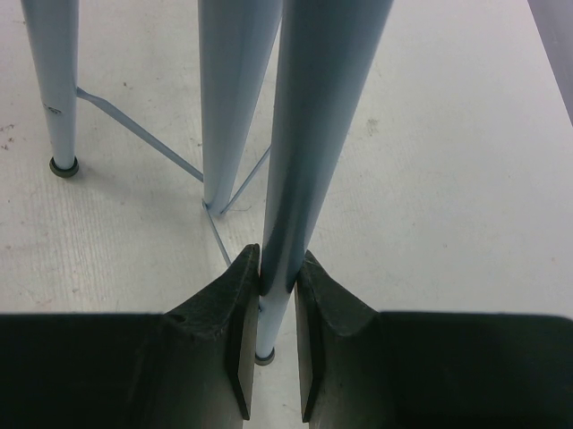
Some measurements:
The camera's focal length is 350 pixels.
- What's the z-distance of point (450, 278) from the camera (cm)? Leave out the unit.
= 34.4
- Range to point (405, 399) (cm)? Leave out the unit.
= 2.9
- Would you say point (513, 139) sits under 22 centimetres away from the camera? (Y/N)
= N
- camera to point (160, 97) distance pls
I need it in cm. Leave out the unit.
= 31.5
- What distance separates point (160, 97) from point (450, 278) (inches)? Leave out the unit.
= 12.7
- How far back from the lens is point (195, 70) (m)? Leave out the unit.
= 0.327
